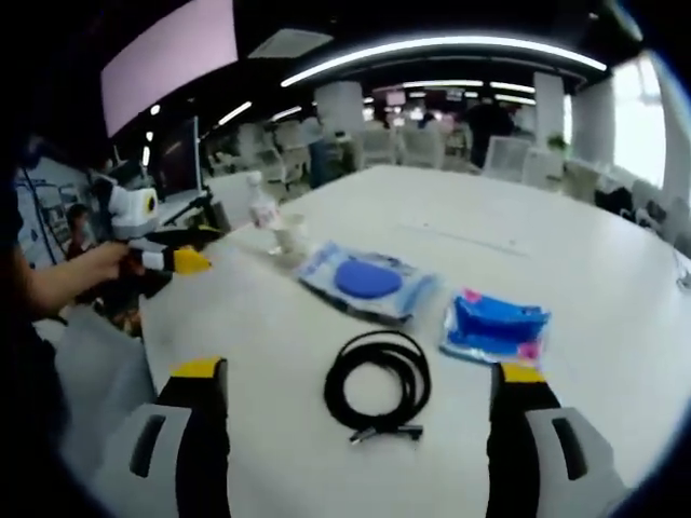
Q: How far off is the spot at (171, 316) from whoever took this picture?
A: It's about 33.8 cm away.
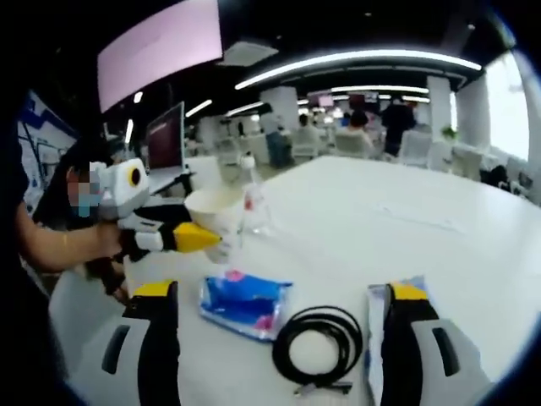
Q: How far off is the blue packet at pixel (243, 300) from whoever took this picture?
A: It's about 22.7 cm away.
